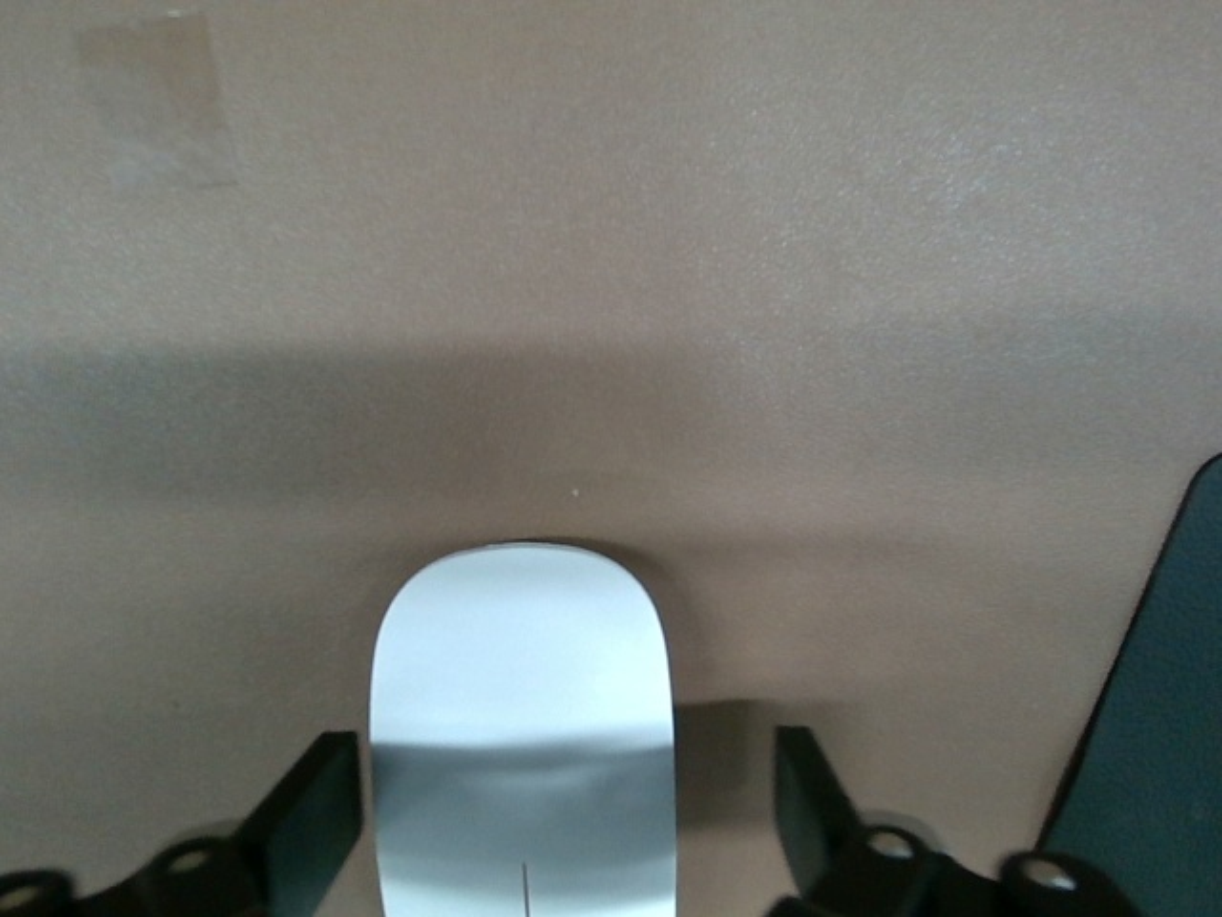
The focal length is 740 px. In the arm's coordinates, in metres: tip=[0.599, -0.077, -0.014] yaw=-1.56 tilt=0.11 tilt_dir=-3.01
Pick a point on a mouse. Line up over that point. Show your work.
Mouse: pixel (522, 736)
Where the gripper would land: (570, 746)
Offset right in the image ≈ -0.007 m
Offset up in the image ≈ 0.016 m
Image right, in the arm's axes = (cos(yaw), sin(yaw)) = (cos(-1.56), sin(-1.56)) = (0.011, -1.000)
Image up, in the arm's axes = (-sin(yaw), cos(yaw)) = (1.000, 0.011)
Move = offset right × image right + offset up × image up = -0.007 × (0.011, -1.000) + 0.016 × (1.000, 0.011) = (0.016, 0.007) m
Target = tip + move = (0.599, -0.077) + (0.016, 0.007) = (0.615, -0.070) m
Distance to move = √(0.016² + 0.007²) = 0.017 m
Lined up already (within 0.02 m)? 0.017 < 0.02, so yes
